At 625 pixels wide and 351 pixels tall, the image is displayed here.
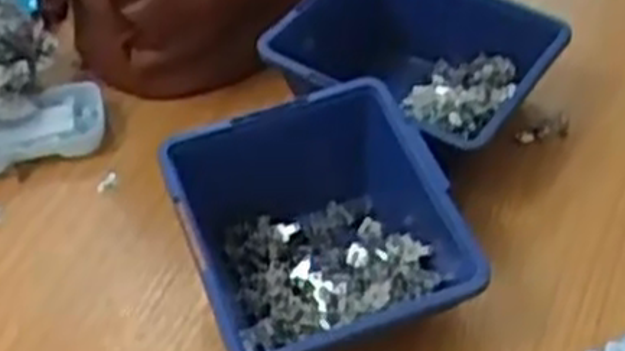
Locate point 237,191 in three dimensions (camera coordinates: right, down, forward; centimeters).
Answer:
(-3.8, 0.8, 55.0)

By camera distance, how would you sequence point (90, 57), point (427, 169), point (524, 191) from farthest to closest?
point (90, 57), point (524, 191), point (427, 169)

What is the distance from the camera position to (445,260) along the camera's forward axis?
511 millimetres

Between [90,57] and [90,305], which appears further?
[90,57]

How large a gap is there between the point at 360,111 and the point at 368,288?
9.6 centimetres

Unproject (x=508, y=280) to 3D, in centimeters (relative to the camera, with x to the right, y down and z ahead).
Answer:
(9.7, 5.2, 52.5)

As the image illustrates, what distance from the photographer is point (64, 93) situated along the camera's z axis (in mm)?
647

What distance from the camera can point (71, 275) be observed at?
56.4 centimetres

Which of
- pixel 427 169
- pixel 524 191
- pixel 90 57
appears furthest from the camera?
pixel 90 57

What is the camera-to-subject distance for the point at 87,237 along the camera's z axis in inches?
23.01

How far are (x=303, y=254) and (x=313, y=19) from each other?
139 millimetres

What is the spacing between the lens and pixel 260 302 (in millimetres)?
517

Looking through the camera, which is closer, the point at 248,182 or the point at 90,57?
the point at 248,182

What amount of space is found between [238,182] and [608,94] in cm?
22.4

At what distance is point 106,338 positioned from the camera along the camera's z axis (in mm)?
535

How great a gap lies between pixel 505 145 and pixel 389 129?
83 millimetres

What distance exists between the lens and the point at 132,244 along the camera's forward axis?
576 mm

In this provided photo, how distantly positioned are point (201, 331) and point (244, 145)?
0.096 metres

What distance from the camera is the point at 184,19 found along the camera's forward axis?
0.624 m

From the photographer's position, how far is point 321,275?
0.525 meters

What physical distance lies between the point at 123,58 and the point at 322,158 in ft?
0.511

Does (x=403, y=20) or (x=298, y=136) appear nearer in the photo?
(x=298, y=136)

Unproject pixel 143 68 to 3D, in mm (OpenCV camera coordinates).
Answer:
(-100, -63, 640)
